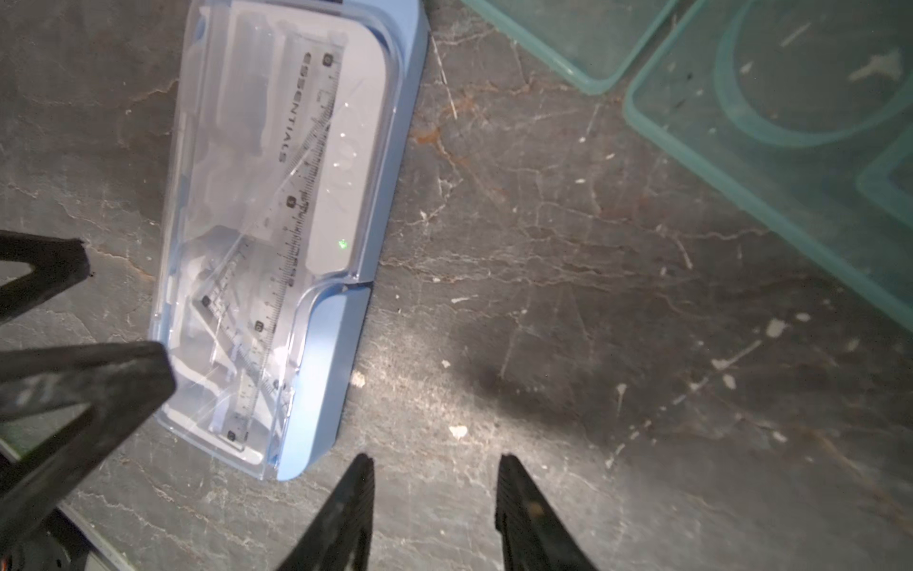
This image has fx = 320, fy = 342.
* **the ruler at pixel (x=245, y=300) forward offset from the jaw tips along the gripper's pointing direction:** 0.061 metres.
